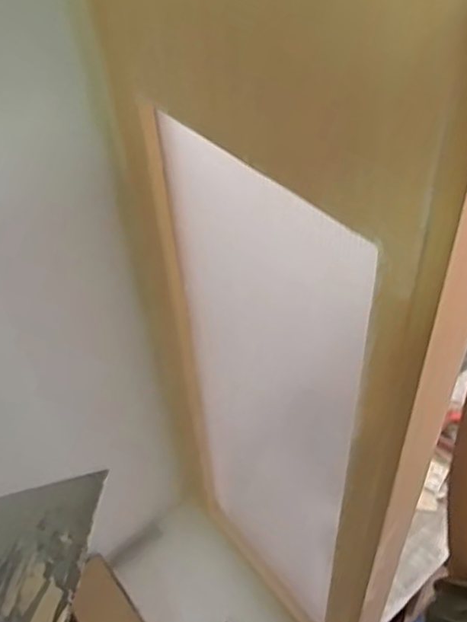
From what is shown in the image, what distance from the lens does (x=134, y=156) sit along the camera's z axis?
30.70 inches

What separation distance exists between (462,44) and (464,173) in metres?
0.08

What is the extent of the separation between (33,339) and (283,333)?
44.1 centimetres

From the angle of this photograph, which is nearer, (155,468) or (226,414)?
(226,414)

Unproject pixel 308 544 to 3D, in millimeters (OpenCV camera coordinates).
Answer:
(138, 430, 1145)

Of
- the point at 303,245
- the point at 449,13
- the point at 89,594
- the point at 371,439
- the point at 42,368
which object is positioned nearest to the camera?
the point at 449,13

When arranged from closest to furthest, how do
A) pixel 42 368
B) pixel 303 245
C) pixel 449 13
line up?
1. pixel 449 13
2. pixel 303 245
3. pixel 42 368

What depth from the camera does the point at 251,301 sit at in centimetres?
105.8

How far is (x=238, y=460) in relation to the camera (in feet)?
3.92

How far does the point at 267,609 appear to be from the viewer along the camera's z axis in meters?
1.34

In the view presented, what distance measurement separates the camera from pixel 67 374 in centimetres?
113.9

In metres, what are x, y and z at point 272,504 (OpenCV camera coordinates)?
(0.074, 0.367, 1.176)

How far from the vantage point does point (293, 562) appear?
118.2cm

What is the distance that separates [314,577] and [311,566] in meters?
0.02

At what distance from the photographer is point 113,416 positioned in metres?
1.19

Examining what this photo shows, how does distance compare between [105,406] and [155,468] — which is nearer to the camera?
[105,406]

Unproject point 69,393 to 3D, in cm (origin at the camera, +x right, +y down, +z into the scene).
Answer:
(-30.6, 15.4, 114.7)

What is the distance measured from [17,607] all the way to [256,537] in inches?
35.85

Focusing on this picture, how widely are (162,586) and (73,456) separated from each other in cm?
43.6

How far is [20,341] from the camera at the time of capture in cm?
106.2

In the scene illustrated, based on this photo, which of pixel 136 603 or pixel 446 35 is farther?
pixel 136 603

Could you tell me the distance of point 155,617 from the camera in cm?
134.1

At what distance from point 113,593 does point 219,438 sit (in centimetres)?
41.3
